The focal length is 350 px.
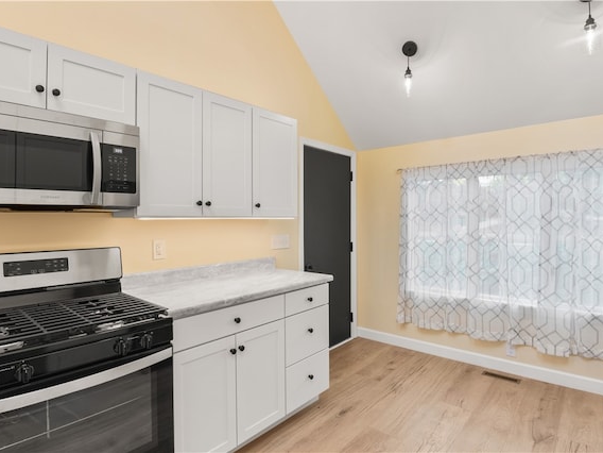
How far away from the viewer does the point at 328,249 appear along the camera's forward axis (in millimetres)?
3763

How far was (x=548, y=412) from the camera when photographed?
2.51 meters

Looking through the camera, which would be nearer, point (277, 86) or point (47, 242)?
point (47, 242)

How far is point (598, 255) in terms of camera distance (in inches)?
107

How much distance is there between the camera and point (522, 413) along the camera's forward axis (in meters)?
2.51

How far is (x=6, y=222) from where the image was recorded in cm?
174

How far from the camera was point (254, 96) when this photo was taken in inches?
116

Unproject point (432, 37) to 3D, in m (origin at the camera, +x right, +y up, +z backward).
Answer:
(1.02, 1.47, -2.71)

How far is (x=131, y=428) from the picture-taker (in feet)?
4.91

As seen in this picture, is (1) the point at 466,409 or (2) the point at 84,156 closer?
(2) the point at 84,156

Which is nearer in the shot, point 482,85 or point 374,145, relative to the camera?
point 482,85

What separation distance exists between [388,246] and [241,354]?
2.41 metres

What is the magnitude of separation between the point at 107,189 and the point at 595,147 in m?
3.47

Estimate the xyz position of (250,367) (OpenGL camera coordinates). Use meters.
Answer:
(-0.30, -0.83, -2.07)

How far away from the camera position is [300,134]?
3.37 metres

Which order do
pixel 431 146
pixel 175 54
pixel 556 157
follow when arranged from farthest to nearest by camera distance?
1. pixel 431 146
2. pixel 556 157
3. pixel 175 54

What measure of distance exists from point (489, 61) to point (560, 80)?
0.54 metres

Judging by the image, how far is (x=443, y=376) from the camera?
3122mm

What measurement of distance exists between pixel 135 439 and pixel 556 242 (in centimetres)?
324

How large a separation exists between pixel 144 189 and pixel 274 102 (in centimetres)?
161

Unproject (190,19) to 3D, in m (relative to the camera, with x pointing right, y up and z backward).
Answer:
(-0.77, 1.44, -2.48)

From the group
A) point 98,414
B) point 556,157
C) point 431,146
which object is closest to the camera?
point 98,414

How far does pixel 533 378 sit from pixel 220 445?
2.73 metres
